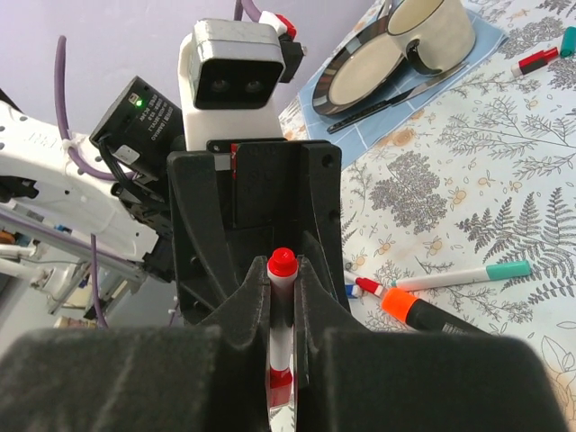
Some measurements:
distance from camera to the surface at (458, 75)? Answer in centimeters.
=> 45.9 centimeters
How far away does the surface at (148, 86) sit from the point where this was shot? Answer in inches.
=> 9.4 inches
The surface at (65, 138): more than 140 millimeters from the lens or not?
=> yes
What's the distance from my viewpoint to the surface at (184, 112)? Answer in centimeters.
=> 19.2 centimeters
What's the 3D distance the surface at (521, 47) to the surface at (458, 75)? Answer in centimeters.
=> 7.2 centimeters
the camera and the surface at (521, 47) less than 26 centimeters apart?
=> no
